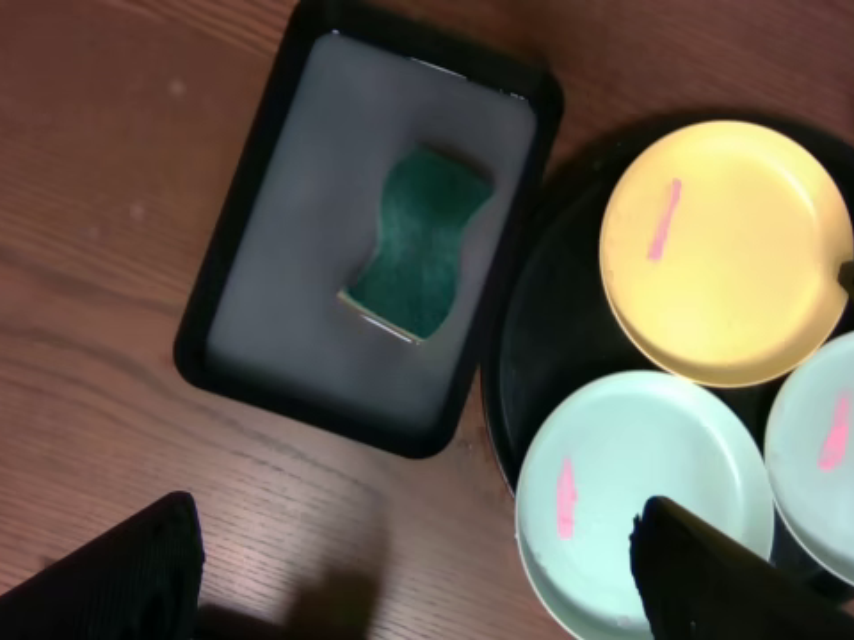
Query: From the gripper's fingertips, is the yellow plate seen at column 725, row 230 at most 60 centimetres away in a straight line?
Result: Yes.
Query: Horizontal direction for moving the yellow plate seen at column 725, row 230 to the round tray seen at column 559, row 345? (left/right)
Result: Left.
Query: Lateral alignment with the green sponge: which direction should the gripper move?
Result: Right.
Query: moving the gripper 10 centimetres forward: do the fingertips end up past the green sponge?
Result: No.
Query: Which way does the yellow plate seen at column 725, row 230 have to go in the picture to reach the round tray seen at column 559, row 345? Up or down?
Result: Down.
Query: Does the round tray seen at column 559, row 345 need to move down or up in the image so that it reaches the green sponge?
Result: Up.
